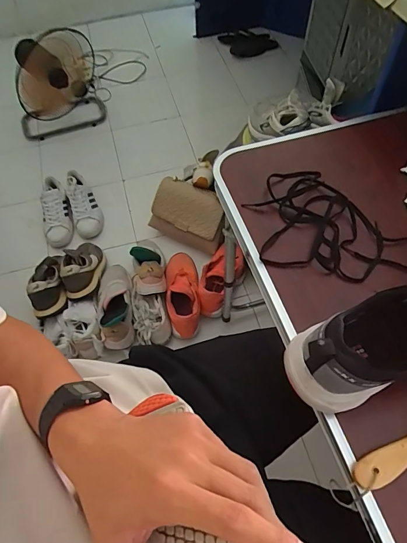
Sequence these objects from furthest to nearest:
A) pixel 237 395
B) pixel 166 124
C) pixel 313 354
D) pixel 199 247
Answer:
pixel 166 124, pixel 199 247, pixel 237 395, pixel 313 354

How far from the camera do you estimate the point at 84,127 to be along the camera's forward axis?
58.20 inches

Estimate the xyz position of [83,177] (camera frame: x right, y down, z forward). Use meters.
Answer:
(-0.416, -0.326, 1.305)

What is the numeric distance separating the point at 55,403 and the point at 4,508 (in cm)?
8.1

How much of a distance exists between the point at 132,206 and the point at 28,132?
571mm

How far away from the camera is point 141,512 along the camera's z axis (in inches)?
8.77

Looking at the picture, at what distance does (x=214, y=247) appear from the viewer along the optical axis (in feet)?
3.843

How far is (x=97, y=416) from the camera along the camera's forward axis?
28.5 cm

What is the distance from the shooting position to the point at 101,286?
3.455ft

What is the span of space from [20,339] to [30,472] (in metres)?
0.129

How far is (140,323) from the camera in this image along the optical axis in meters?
1.025

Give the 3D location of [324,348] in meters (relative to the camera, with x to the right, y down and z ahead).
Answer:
(0.110, 0.070, 0.343)

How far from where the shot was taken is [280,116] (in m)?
0.937

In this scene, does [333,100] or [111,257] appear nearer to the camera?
[333,100]

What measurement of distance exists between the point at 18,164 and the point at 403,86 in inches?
51.21

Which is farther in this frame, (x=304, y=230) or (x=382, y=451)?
(x=304, y=230)

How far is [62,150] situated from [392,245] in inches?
49.29

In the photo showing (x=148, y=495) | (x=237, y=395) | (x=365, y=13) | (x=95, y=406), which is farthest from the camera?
(x=365, y=13)

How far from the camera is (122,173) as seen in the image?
1430 mm

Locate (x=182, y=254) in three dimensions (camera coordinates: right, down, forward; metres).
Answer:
(-0.067, -0.052, 1.191)

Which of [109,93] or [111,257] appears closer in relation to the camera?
[111,257]

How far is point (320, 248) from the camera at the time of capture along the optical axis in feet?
1.710

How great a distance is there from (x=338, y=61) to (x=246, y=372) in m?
0.897
